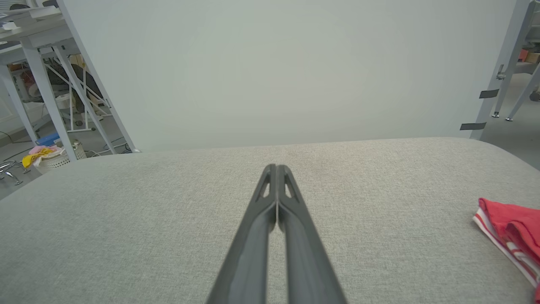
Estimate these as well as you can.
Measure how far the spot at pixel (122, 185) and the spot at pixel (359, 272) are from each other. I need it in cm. 40.8 centimeters
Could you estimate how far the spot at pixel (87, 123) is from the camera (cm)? 220.1 centimeters
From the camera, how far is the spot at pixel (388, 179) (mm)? 306 millimeters
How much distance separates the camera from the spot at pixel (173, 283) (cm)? 21.1 centimeters
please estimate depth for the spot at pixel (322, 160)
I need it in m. 0.375 meters
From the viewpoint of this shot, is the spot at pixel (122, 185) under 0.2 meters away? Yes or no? no
